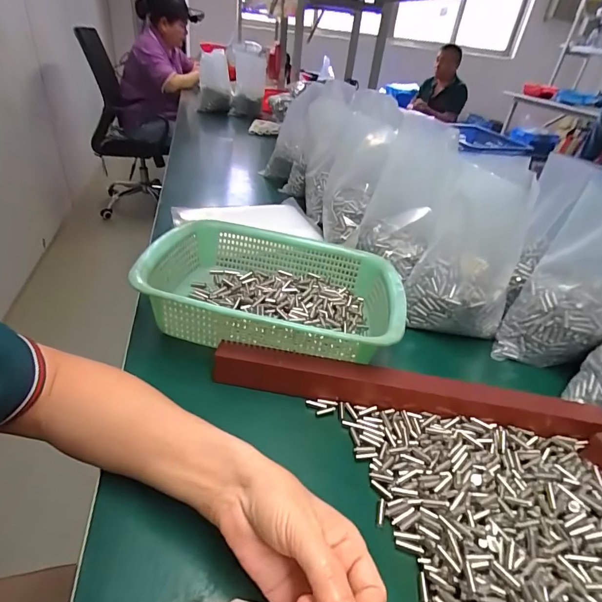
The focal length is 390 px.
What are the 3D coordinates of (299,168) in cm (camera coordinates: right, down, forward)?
(-0.4, -29.7, 87.5)

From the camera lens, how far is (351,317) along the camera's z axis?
508 mm

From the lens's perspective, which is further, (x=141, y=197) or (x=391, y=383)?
(x=141, y=197)

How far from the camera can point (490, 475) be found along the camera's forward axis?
34.4cm

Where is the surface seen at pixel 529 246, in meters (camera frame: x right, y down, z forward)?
(0.324, -0.078, 0.553)

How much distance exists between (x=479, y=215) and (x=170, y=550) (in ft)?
1.720

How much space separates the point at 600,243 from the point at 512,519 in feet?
1.026

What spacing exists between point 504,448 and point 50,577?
0.496m

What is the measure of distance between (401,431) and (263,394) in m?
0.144

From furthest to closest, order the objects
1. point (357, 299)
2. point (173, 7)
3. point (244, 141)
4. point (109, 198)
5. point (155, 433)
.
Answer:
point (109, 198), point (173, 7), point (244, 141), point (357, 299), point (155, 433)

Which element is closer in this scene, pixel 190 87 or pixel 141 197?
pixel 190 87

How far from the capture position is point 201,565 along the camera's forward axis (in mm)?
266

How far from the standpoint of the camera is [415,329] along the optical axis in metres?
0.541

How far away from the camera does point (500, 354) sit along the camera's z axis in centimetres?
51.7

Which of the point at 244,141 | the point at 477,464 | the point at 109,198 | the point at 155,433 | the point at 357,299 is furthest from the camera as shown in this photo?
the point at 109,198

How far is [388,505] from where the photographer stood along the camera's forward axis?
32.0 cm

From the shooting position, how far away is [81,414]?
0.999ft

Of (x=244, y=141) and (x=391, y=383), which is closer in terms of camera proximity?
(x=391, y=383)

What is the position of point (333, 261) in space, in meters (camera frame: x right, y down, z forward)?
(0.048, -0.058, 0.566)

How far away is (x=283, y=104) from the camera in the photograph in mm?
1394

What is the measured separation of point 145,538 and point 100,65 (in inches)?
82.40

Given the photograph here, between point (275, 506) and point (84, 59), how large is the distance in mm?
2087

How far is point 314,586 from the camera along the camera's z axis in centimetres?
20.0
